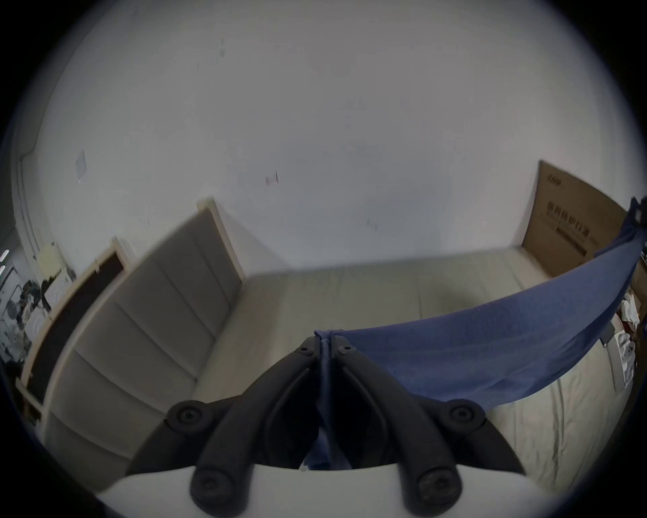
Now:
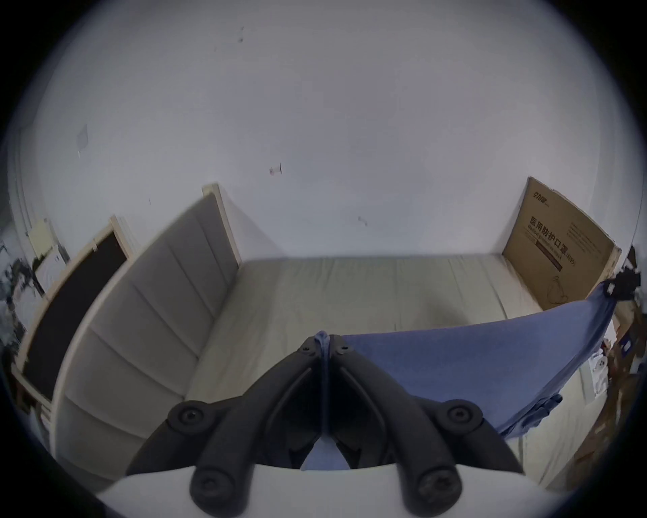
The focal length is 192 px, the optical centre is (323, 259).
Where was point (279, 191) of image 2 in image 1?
[277, 199]
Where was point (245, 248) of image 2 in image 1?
[248, 263]
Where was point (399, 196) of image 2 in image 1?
[407, 192]
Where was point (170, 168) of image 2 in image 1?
[164, 184]
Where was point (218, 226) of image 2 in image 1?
[216, 241]
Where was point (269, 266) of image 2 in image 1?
[273, 280]
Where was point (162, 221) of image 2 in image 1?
[162, 239]
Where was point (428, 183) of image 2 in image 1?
[437, 175]
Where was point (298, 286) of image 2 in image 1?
[305, 300]
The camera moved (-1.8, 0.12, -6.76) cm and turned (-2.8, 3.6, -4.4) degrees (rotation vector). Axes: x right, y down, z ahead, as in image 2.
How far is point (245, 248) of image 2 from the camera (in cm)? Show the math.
In image 1: (248, 263)
Lens distortion: small
Without the rotation = (248, 263) rotated by (2.8, -3.6, 4.4) degrees = (234, 247)
Shift in x = 234 - 245 = -11 px
Pixels from centre = 234 - 323 = -89 px
Depth = (focal length * move right - pixels from centre * move ahead) / shift = (192 * (-1.8) - (-89) * (-6.76)) / (-11) = (-345.6 - 601.64) / (-11) = -947.24 / (-11) = 86.1 cm
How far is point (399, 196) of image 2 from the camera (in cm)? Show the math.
In image 1: (407, 192)
Lens distortion: too large to triangulate
Depth: about 69.1 cm
